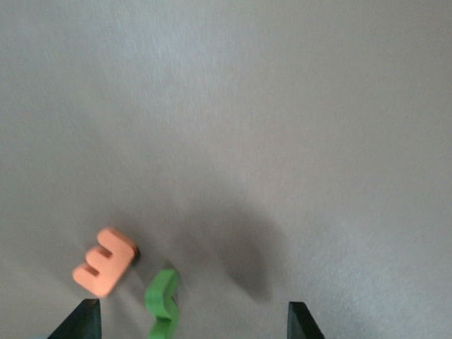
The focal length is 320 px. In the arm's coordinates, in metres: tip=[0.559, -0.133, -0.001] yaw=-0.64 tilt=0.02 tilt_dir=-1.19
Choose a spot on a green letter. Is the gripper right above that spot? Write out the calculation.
Green letter: pixel (161, 311)
Spot straight below the gripper: (195, 311)
Gap right in the picture ≈ -0.013 m
Gap up in the picture ≈ 0.013 m
Picture right, in the arm's axes = (cos(yaw), sin(yaw)) = (cos(-0.64), sin(-0.64)) = (0.802, -0.597)
Picture up, in the arm's axes = (-sin(yaw), cos(yaw)) = (0.597, 0.802)
Move = gap right · picture right + gap up · picture up = -0.013 · (0.802, -0.597) + 0.013 · (0.597, 0.802) = (-0.003, 0.018) m
Target = tip + move = (0.559, -0.133) + (-0.003, 0.018) = (0.556, -0.115) m
Length of the move = √((-0.003)² + 0.018²) = 0.018 m
Lined up (within 0.02 m)? 0.018 < 0.02, so yes
